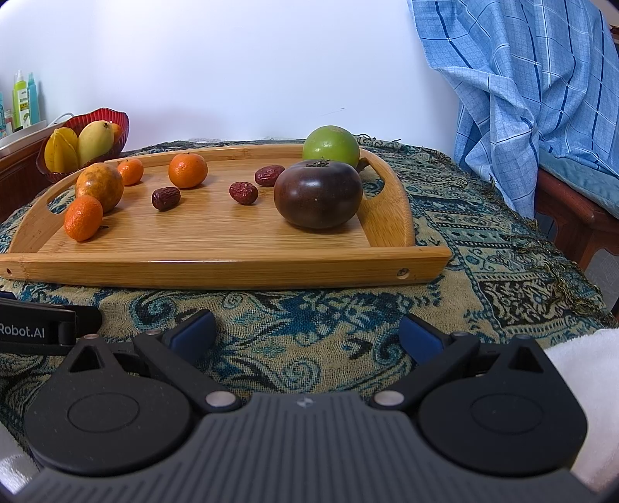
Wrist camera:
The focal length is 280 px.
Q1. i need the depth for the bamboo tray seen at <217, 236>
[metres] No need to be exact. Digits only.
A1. 0.21

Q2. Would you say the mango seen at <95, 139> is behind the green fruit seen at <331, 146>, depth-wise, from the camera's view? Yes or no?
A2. Yes

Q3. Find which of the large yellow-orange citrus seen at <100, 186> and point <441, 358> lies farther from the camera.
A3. large yellow-orange citrus seen at <100, 186>

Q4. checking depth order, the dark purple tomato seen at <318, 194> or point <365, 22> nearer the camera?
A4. dark purple tomato seen at <318, 194>

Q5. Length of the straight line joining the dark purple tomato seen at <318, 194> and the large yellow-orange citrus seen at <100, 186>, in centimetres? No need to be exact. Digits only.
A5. 20

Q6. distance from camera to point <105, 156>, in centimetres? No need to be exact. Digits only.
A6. 41

